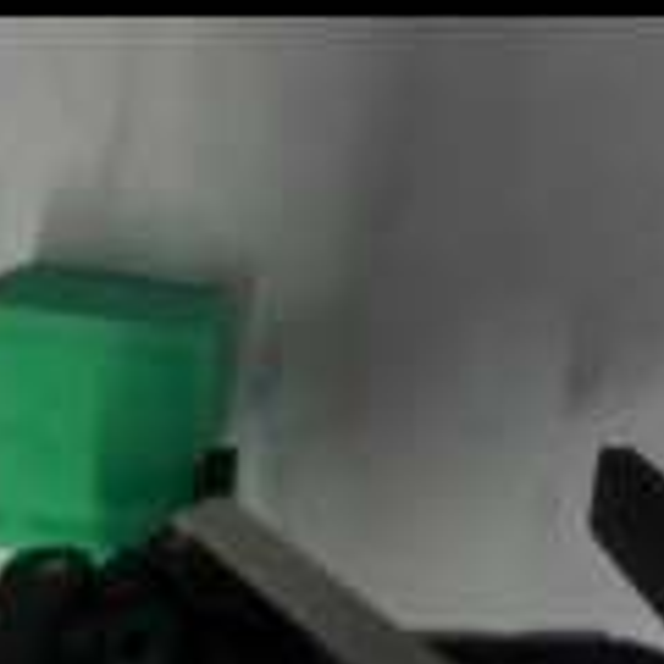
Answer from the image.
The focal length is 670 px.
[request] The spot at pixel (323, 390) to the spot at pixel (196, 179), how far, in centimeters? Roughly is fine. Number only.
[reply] 6
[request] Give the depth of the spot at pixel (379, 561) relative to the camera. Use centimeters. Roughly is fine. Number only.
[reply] 19
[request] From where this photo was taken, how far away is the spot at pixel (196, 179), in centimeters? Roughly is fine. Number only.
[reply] 17
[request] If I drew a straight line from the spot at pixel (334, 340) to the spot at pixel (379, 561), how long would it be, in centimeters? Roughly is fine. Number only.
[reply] 7
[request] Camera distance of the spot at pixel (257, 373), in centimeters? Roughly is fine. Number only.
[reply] 18
